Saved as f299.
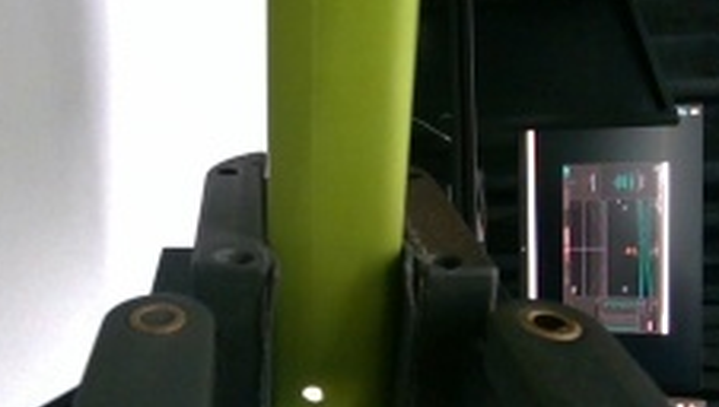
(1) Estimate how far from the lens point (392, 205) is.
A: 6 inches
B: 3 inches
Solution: B
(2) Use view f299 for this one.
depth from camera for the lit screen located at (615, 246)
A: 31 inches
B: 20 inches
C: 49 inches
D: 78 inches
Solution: C
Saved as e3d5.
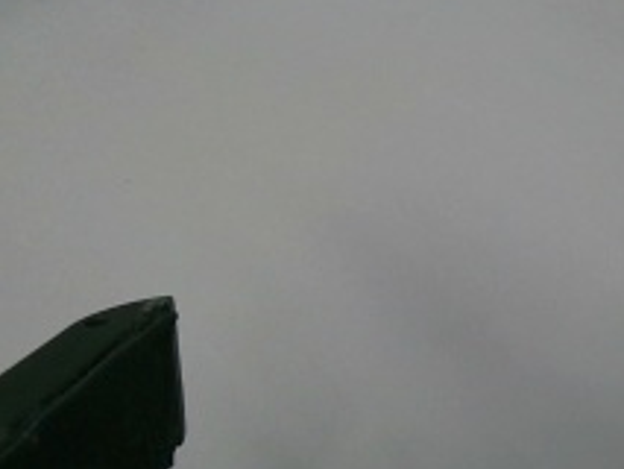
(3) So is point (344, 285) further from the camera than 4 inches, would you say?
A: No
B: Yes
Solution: B
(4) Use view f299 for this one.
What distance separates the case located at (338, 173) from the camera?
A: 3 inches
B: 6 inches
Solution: A
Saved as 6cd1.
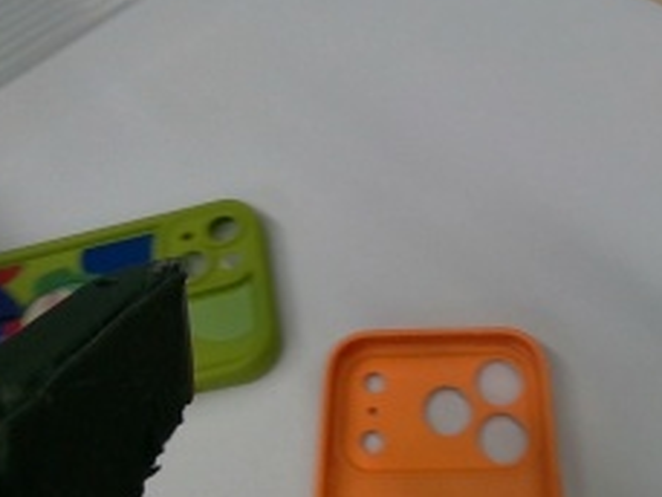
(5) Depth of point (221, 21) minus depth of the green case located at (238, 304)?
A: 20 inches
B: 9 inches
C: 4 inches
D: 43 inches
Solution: C
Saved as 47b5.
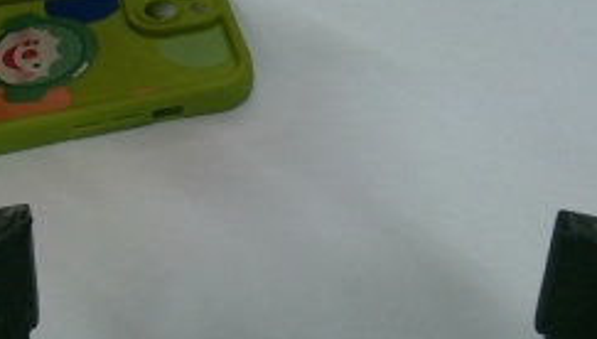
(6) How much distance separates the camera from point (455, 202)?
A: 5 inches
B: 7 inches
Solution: B
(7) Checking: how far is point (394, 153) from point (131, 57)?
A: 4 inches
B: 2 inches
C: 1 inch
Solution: A
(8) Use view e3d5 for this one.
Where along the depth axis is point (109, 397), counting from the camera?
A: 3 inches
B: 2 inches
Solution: A
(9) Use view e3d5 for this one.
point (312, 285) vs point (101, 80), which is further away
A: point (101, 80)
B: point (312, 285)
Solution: A
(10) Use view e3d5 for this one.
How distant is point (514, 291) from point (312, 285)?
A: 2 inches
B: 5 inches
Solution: A
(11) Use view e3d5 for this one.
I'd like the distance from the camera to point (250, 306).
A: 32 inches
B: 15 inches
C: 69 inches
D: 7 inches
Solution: D
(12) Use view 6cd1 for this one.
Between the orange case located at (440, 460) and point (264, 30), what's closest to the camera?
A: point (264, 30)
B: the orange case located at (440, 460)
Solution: B
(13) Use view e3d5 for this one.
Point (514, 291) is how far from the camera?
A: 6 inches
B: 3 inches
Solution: A
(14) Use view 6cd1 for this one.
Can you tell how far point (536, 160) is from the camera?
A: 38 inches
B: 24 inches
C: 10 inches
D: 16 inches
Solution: C
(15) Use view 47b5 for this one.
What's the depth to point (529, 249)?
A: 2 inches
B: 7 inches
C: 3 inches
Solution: B
